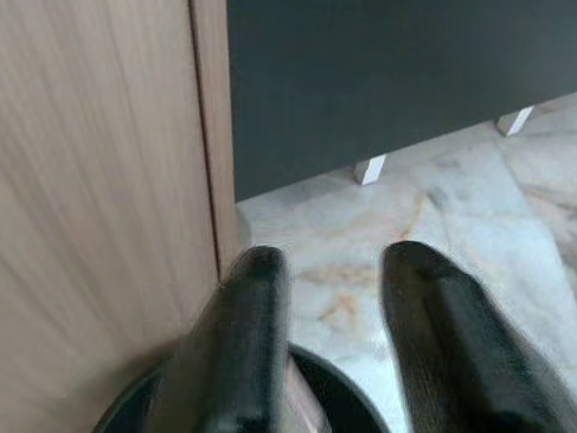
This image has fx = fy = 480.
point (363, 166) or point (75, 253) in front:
point (75, 253)
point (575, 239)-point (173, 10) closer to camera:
point (173, 10)
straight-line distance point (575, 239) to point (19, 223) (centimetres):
96.6
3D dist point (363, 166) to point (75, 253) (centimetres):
66.7
